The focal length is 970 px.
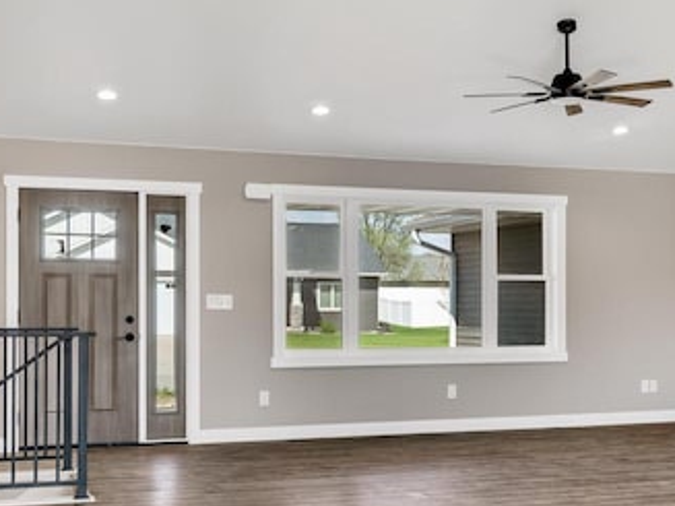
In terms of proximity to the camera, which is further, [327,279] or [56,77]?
[327,279]

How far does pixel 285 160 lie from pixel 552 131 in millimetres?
2283

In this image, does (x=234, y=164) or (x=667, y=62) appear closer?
(x=667, y=62)

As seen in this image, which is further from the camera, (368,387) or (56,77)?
(368,387)

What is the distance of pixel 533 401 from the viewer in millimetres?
8822

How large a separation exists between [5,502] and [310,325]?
11.2 feet

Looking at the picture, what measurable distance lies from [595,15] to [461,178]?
2.83m

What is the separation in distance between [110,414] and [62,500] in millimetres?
2509

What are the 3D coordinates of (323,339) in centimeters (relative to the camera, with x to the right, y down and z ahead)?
(-12, 76, 850)

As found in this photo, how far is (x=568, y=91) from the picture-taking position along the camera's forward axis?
6.17 m

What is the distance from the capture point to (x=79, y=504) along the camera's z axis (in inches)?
221

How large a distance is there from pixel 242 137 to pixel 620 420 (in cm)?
439

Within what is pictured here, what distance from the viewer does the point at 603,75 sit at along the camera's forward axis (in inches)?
224

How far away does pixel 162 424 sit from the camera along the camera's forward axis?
27.0ft

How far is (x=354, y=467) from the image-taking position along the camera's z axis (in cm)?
677

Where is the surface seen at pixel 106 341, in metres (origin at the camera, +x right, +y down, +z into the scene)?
(-1.88, 0.74, 8.15)

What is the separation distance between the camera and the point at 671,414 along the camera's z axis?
9.16 m

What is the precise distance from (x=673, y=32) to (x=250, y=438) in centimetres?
463

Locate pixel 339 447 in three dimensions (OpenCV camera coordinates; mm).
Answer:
(17, 1573, 7810)

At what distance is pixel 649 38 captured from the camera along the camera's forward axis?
21.5 feet

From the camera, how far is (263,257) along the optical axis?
8.36 m
